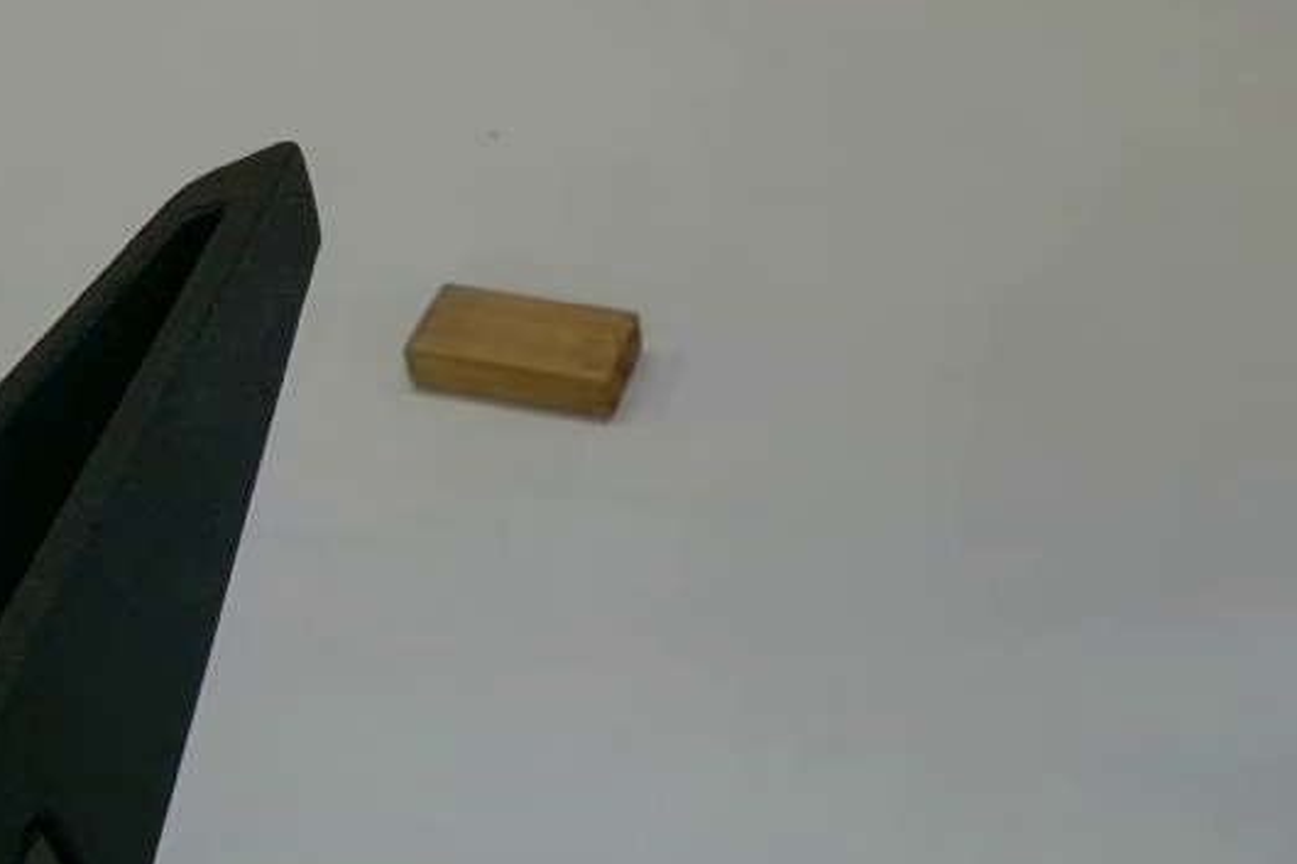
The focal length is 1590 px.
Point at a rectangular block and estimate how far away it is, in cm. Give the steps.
Pixel: (502, 346)
Edges: (415, 332), (632, 367)
Span in the image = √((632 - 415)² + (367 - 332)²) = 220 px
Actual span ≈ 5.9 cm
Depth = focal length · actual span / span in the image = 1590 · 5.9 / 220 = 42.6 cm
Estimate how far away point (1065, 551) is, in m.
0.372
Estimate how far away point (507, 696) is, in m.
0.342
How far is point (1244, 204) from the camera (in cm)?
47.4
